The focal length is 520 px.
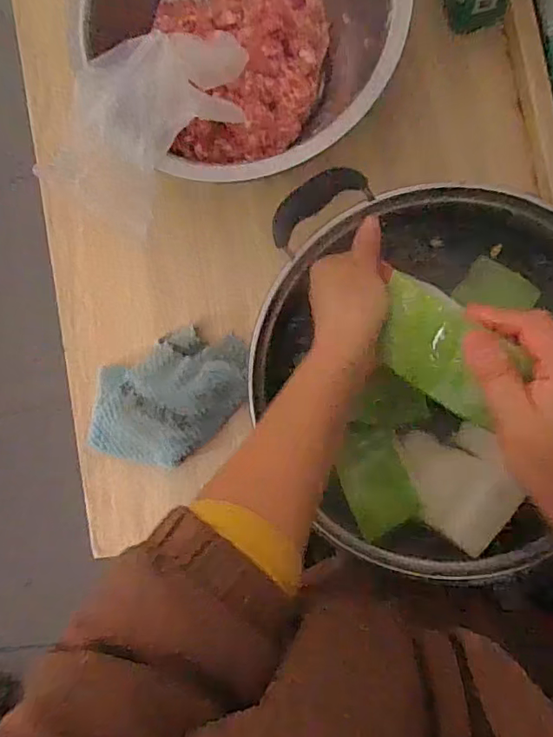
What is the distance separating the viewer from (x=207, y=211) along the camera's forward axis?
1.636 feet

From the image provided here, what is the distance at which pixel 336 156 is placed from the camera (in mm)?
521

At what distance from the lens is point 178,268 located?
1.685ft

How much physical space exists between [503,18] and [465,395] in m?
0.380

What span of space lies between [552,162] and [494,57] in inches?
4.66

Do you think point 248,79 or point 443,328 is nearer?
point 443,328

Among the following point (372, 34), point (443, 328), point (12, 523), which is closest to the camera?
point (443, 328)

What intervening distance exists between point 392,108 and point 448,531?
40.0 centimetres

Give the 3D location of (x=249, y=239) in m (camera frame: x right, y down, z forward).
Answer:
(-0.026, -0.124, 0.497)

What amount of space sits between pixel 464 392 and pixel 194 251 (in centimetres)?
31.0

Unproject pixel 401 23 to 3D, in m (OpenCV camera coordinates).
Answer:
(0.097, -0.268, 0.402)

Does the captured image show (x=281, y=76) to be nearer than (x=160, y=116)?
No

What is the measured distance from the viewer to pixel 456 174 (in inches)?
19.66

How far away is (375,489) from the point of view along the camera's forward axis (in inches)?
15.02

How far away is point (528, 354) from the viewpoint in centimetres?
26.8

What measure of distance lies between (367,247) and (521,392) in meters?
0.147

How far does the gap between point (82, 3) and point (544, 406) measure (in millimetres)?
488

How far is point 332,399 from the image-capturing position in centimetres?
30.8

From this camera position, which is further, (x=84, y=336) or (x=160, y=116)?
(x=84, y=336)

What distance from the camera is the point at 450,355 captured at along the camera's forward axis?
12.15 inches

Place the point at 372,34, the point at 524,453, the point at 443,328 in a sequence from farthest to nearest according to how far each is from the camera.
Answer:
the point at 372,34, the point at 443,328, the point at 524,453

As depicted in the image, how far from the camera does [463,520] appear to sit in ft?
1.210

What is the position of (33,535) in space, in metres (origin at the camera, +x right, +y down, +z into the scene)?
(-0.756, 0.520, 1.608)
